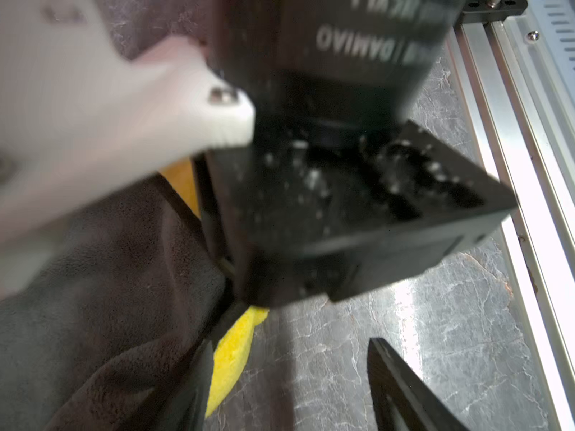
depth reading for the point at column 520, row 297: 7 inches
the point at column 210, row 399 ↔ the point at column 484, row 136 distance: 11 inches
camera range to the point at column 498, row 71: 9 inches
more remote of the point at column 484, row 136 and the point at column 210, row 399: the point at column 484, row 136
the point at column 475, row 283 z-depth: 7 inches
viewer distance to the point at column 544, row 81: 9 inches
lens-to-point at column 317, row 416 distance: 6 inches
